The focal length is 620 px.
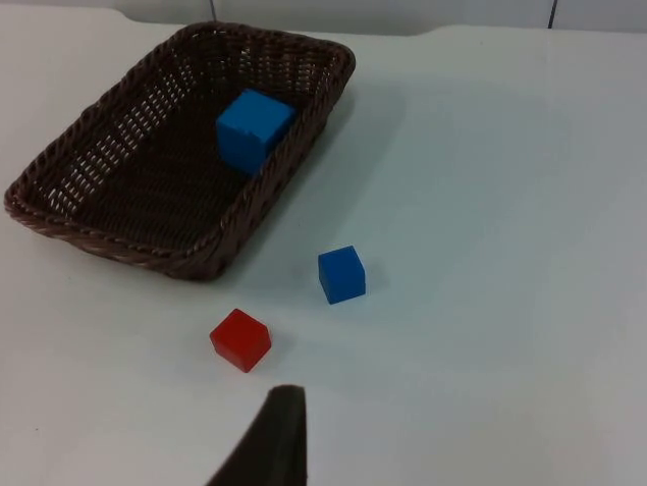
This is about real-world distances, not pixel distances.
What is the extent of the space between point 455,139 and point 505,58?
0.146 metres

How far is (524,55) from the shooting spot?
678 millimetres

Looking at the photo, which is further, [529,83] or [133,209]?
[529,83]

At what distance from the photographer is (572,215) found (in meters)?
0.522

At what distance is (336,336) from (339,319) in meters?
0.016

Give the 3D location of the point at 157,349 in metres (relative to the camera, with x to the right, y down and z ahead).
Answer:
(-0.123, 0.079, 0.459)

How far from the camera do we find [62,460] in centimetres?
40.7

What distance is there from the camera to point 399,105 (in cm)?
63.5

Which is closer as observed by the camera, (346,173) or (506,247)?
(506,247)

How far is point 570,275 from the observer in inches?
18.92

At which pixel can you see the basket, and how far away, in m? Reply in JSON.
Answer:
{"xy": [109, 216], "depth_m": 0.532}

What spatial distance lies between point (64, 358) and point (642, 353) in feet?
1.352

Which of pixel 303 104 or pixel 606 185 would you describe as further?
pixel 303 104

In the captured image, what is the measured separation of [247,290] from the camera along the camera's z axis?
49.0 cm

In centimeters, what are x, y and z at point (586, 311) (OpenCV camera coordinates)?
(19.2, 5.0, 45.8)

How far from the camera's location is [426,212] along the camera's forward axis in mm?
535

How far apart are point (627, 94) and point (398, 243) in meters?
0.300

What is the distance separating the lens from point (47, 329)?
477 millimetres
